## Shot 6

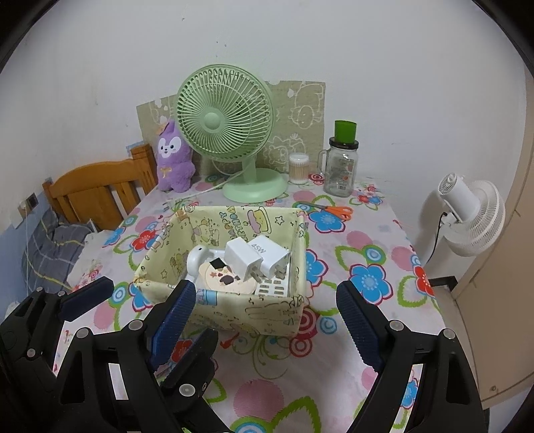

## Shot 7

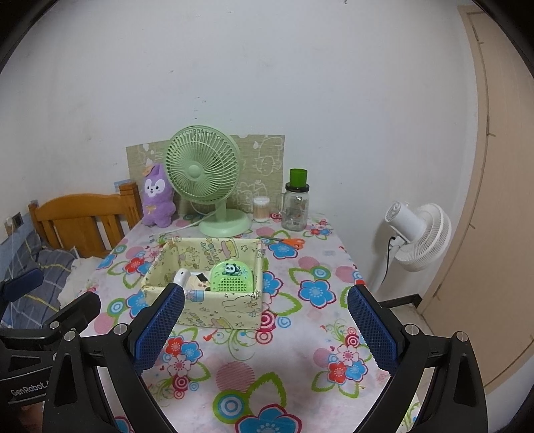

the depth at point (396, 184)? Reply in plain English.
Estimated at 0.726m.

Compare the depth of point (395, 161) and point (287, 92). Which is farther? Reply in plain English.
Point (395, 161).

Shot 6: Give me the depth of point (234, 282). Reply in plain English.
Depth: 0.263m.

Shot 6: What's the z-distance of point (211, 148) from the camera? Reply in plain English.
It's about 0.383m away.

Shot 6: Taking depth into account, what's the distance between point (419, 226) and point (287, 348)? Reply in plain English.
About 0.789m apart.

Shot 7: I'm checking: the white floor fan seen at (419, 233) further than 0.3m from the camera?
Yep

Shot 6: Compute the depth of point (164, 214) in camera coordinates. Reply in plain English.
0.479m from the camera.

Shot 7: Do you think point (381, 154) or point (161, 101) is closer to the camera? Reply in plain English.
Point (161, 101) is closer to the camera.

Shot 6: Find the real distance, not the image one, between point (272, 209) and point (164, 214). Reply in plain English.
It comes to 0.326m.

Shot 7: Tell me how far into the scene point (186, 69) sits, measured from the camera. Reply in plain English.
Roughly 0.495m.

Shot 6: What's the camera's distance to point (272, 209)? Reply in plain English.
Close to 0.294m.

